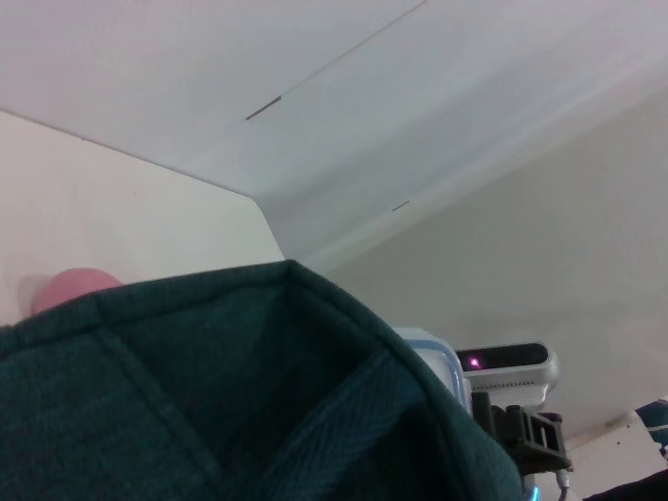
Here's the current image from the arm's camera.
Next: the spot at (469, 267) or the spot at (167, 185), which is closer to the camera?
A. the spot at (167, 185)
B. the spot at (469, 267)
A.
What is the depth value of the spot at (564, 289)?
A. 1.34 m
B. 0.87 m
A.
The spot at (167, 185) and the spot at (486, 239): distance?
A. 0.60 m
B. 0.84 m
B.
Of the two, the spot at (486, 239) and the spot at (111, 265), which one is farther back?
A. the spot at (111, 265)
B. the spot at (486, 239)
B.
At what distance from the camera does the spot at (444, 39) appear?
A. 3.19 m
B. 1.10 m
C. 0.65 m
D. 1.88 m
C.
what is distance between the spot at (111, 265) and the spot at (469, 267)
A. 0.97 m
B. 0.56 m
A.
